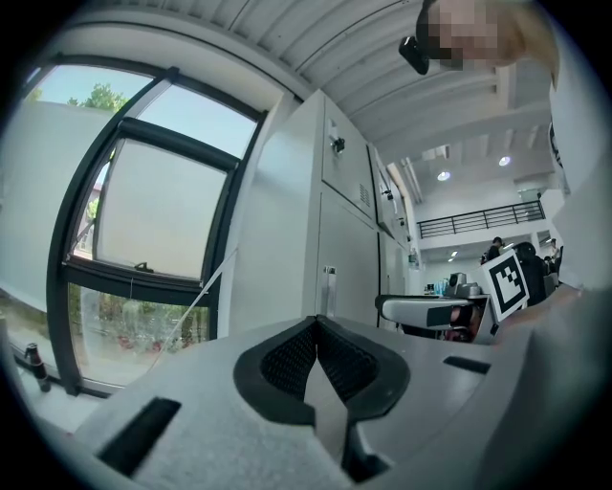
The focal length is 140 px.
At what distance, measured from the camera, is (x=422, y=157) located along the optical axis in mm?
3528

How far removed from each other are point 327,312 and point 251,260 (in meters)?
0.268

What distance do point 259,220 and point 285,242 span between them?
7.28 inches

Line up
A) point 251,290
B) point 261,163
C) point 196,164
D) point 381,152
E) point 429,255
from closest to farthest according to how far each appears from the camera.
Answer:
1. point 251,290
2. point 261,163
3. point 196,164
4. point 381,152
5. point 429,255

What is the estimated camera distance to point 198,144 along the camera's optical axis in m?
0.651

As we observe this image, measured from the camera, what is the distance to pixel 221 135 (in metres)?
0.816

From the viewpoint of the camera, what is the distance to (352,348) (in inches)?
2.60

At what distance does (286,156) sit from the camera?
387 mm

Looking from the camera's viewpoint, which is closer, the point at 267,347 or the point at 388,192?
the point at 267,347

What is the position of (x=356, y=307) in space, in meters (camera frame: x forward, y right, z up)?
(0.318, 0.110, -0.149)

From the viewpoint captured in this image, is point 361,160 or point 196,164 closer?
point 361,160

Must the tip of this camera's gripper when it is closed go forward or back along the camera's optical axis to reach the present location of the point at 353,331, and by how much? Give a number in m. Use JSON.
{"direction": "back", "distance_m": 0.026}

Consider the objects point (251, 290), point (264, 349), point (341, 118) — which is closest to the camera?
point (264, 349)

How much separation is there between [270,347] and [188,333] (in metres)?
0.961

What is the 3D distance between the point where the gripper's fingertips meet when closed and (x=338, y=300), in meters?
0.180

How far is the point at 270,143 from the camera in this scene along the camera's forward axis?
1.931 feet

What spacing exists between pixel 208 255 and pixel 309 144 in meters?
0.732

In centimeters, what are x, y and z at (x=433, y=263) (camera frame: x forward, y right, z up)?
(439.6, 460.3, -69.8)

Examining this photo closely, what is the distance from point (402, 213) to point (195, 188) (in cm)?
134.9

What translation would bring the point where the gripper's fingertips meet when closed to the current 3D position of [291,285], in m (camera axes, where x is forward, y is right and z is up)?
(0.131, -0.040, -0.017)

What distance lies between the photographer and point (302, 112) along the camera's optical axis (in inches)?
15.88

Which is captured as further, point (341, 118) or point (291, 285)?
point (341, 118)

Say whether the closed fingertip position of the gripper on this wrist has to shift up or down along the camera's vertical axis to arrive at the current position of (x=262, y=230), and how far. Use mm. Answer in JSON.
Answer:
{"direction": "up", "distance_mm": 94}

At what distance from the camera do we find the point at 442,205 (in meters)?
4.152

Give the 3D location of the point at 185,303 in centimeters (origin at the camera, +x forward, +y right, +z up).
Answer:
(57.6, -63.1, -30.1)

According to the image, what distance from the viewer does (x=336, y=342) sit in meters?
0.081

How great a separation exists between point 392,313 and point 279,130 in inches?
29.19
